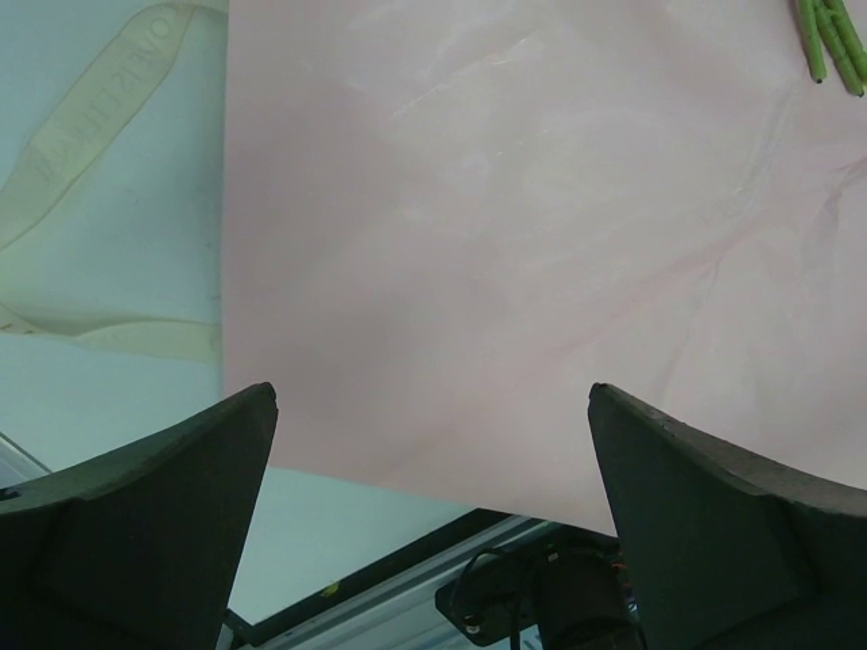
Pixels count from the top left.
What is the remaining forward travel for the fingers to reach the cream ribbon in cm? 16.5
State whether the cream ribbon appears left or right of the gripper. left
